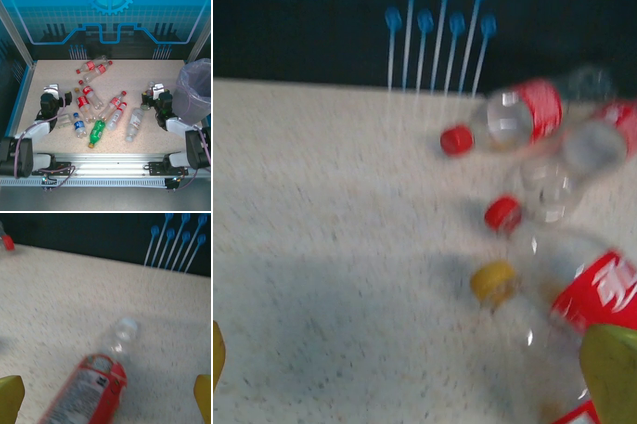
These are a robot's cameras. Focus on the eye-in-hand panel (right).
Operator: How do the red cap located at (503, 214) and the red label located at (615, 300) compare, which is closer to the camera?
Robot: The red label
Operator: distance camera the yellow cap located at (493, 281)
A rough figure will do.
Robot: 0.23 m
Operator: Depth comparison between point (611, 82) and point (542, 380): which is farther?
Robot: Point (611, 82)
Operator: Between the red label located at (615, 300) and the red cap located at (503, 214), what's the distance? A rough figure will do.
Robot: 0.10 m
